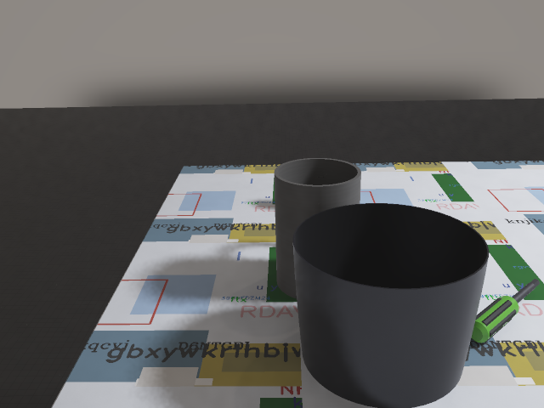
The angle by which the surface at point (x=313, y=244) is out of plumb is 3°.
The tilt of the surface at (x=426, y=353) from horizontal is 86°.
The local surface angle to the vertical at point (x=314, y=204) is 0°.
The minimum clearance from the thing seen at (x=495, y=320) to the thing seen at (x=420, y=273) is 1 cm.
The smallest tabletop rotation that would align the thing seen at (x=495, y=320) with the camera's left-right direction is 43°.
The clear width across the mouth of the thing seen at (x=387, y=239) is 13 cm.
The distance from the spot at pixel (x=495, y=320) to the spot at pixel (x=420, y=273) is 7 cm.
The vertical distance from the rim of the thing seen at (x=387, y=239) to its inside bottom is 9 cm.
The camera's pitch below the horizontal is 23°.
